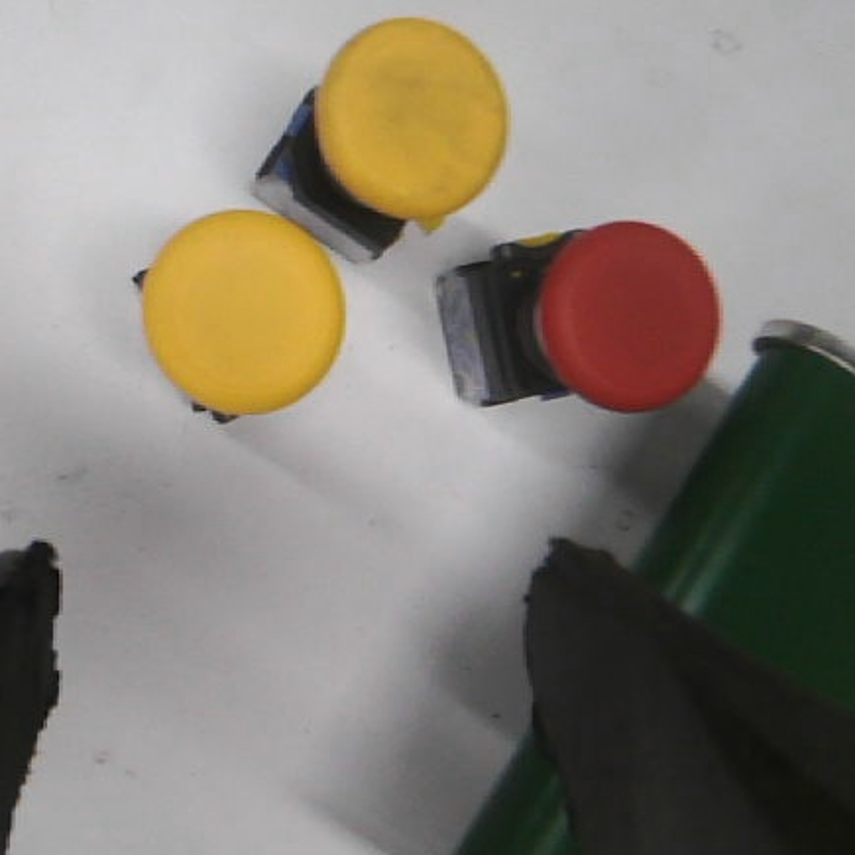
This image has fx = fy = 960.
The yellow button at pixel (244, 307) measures 3.8 cm across.
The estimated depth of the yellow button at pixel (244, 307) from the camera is 18.0 cm.
